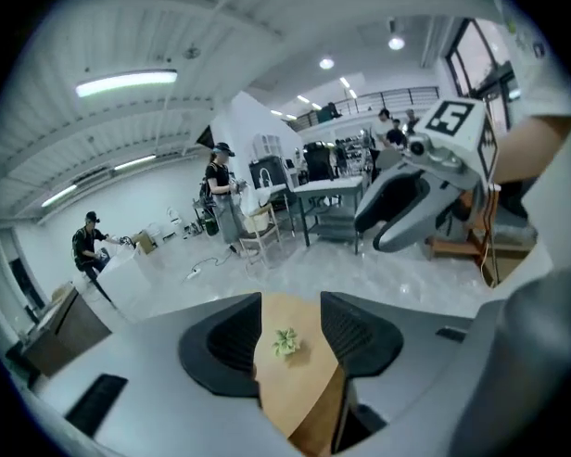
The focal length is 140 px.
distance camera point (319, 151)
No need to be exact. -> About 2.5m
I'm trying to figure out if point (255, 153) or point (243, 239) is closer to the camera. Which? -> Point (243, 239)
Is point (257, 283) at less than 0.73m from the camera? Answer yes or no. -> No
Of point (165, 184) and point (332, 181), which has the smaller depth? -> Point (332, 181)
